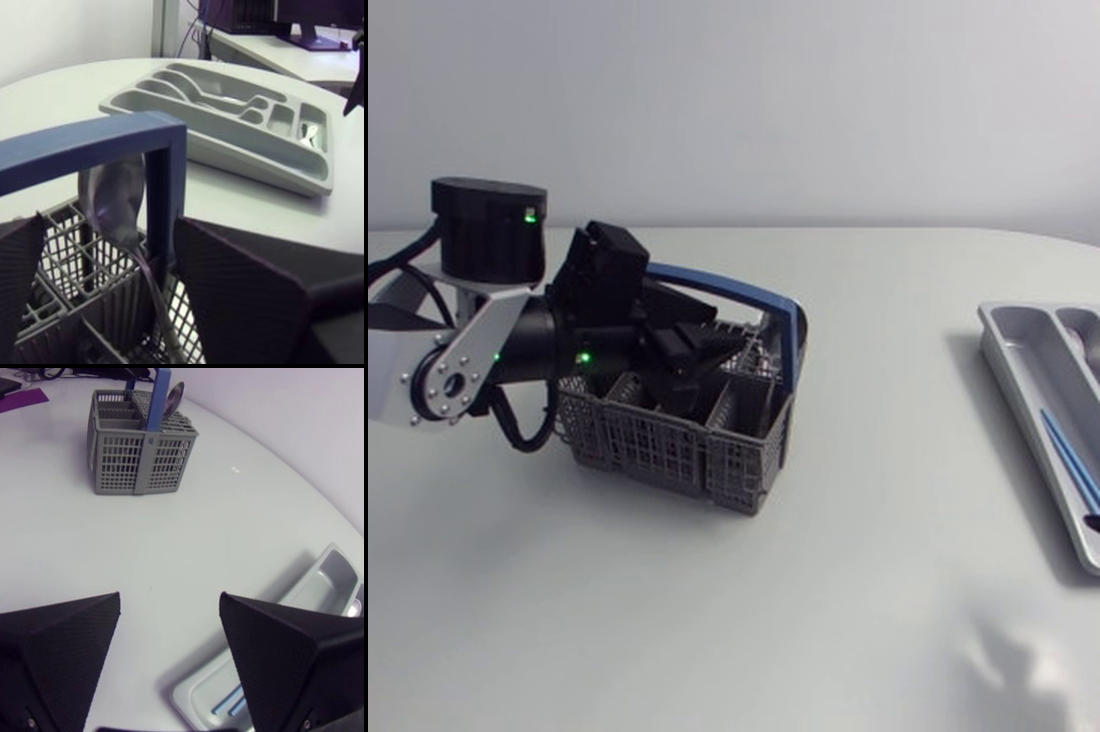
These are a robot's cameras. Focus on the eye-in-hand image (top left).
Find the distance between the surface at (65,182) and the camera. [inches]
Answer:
about 16.6 in
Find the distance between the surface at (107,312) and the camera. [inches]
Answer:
about 6.9 in
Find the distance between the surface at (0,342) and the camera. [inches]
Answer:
about 2.7 in
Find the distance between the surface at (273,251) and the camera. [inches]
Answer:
about 2.8 in
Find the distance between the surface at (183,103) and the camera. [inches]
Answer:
about 20.7 in
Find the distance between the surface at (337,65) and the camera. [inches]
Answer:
about 43.4 in
